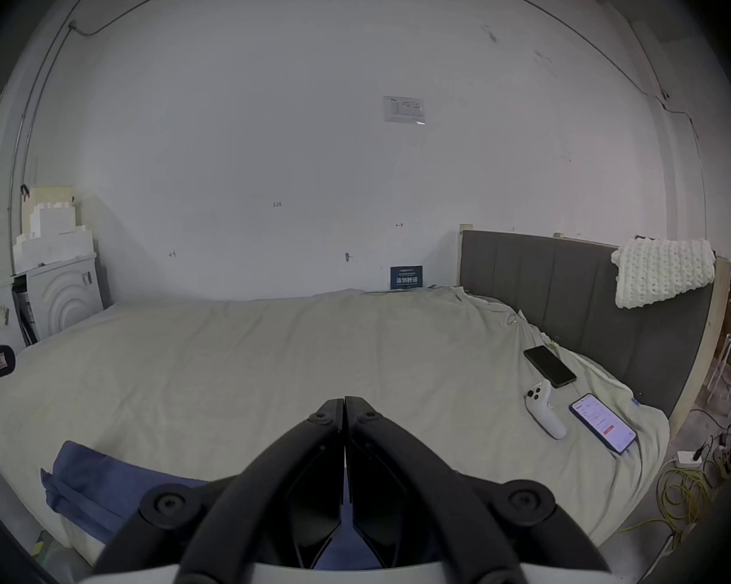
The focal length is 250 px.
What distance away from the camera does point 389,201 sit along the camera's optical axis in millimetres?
1207

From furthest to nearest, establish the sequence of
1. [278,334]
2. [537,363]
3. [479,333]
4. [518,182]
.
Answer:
[518,182] > [278,334] > [479,333] > [537,363]

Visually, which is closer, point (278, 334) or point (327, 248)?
point (278, 334)

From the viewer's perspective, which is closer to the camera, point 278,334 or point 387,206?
point 278,334

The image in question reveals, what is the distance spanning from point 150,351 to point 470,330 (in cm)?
98.5

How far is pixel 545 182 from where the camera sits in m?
1.287

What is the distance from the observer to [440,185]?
3.998 ft

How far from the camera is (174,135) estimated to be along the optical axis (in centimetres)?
93.1

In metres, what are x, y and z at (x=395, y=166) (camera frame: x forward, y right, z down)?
(1.164, 0.160, -0.638)

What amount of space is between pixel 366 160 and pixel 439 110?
535 millimetres

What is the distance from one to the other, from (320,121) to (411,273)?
923mm

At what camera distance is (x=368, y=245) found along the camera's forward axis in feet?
4.091

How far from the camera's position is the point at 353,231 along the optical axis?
48.00 inches

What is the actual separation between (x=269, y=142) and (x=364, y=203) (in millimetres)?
581

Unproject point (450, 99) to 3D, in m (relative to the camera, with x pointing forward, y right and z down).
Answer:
(1.091, 0.500, -1.085)

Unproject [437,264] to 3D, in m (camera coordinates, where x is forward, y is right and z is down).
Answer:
(1.321, 0.389, -0.146)

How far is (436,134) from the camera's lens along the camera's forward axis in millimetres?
1143

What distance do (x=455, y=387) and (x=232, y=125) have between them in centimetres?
146.5

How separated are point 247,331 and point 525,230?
160.4cm

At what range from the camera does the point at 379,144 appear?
1.124m

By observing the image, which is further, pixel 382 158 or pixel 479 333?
pixel 382 158

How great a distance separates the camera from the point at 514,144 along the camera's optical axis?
120.0cm

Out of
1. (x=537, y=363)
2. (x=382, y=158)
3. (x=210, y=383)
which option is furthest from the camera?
(x=382, y=158)
